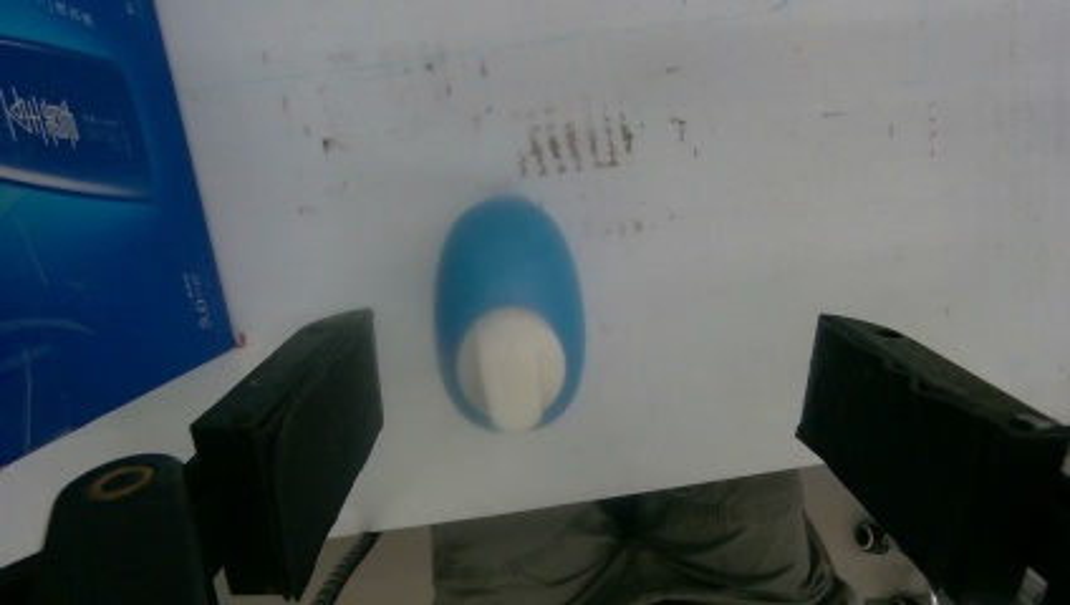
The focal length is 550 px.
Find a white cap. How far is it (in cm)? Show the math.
Location: (511, 371)
Endpoints: (469, 327), (551, 402)
Size in the image = √((551 − 469)² + (402 − 327)²) = 111 px
True size ≈ 3.3 cm
Depth = focal length × true size / size in the image = 550 × 3.3 / 111 = 16.4 cm
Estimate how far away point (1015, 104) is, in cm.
34.4
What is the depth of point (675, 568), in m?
0.527
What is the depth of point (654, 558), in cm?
54.3
